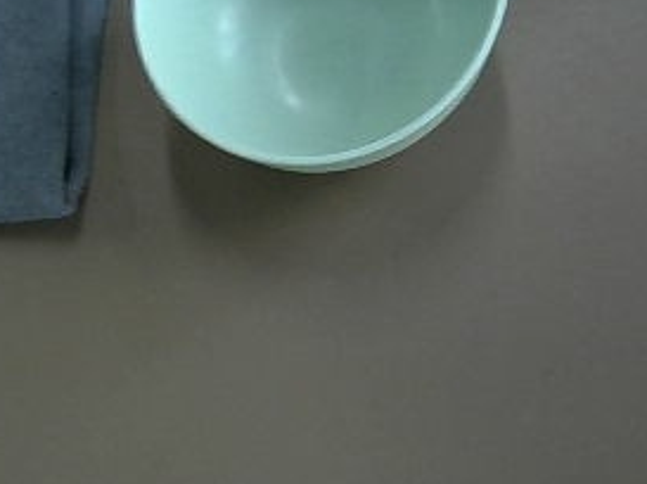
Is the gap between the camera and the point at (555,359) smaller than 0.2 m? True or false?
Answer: false
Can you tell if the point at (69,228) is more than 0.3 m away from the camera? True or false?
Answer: true
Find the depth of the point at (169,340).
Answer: That's 0.432 m.
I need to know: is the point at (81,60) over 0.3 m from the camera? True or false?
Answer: true
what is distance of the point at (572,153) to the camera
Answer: Approximately 0.417 m.
